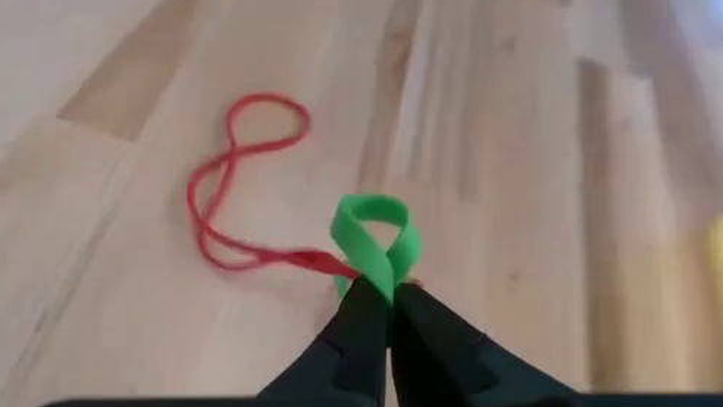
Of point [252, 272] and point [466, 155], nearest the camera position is point [252, 272].
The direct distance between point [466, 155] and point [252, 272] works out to 105 mm.
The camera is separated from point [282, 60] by 212 mm.
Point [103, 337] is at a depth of 140 mm.
